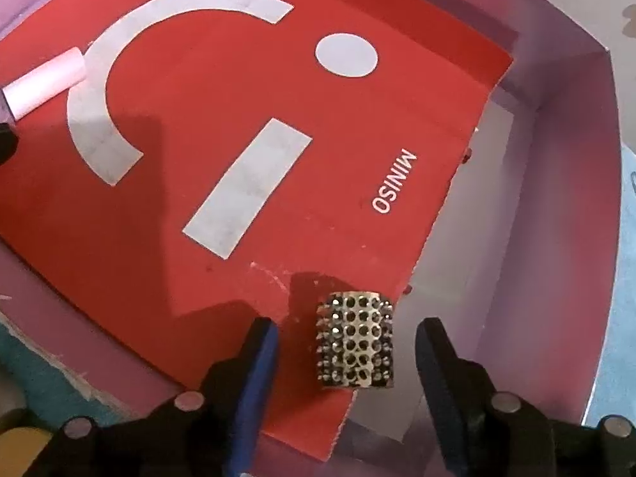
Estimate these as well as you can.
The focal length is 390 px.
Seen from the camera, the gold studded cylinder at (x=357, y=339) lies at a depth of 11.6 cm.
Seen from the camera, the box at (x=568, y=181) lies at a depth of 15.2 cm.
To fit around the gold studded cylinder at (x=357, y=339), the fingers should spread 2.4 cm.
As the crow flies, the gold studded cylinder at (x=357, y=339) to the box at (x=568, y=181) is 11.5 cm.
